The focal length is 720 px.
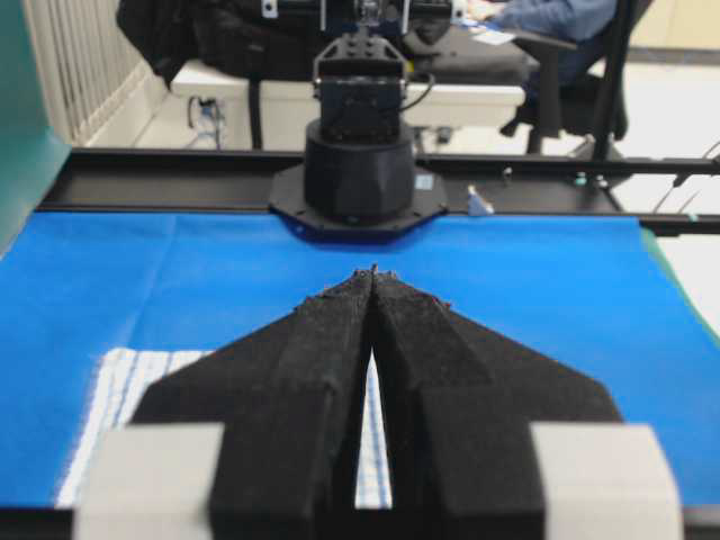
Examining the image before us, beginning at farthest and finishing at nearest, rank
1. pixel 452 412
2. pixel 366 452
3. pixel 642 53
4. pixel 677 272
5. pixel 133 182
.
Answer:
pixel 642 53 > pixel 133 182 > pixel 677 272 > pixel 366 452 > pixel 452 412

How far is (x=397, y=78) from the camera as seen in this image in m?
0.725

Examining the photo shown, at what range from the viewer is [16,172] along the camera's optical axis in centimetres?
81.8

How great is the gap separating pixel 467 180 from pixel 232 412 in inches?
35.10

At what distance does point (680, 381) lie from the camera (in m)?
0.587

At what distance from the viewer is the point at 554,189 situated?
0.922m

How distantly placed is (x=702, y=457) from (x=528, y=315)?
0.202 meters

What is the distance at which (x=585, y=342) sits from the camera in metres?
0.634

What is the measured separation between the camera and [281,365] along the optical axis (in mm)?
89

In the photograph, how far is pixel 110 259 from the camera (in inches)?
29.52

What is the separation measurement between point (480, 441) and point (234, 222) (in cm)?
76.3

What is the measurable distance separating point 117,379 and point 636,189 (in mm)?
695

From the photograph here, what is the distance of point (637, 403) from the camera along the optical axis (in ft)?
1.847

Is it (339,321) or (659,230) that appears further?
(659,230)

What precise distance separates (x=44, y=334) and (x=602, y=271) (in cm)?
54.7

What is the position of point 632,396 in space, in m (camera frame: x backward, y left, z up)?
(-0.570, -0.228, -0.105)

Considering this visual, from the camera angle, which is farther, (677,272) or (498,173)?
(498,173)

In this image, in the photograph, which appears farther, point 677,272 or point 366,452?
point 677,272

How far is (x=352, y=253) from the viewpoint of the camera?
0.766 m

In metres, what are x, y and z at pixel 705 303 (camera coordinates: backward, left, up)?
(-0.693, -0.349, -0.037)

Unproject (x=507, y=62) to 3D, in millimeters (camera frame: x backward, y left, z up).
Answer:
(-1501, -337, 427)

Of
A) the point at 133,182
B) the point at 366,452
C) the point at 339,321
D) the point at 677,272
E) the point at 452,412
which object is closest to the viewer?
the point at 452,412

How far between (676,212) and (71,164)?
0.783 m
